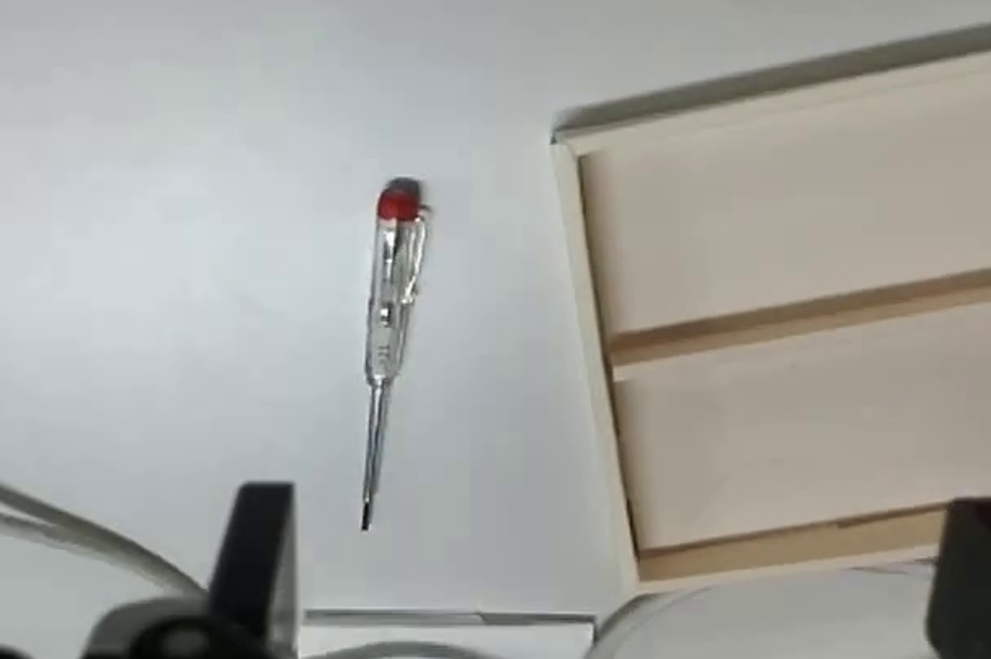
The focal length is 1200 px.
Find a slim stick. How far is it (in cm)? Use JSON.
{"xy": [389, 312], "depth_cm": 46.0}
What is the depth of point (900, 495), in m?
0.474
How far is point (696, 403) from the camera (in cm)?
46.5
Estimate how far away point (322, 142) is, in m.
0.441
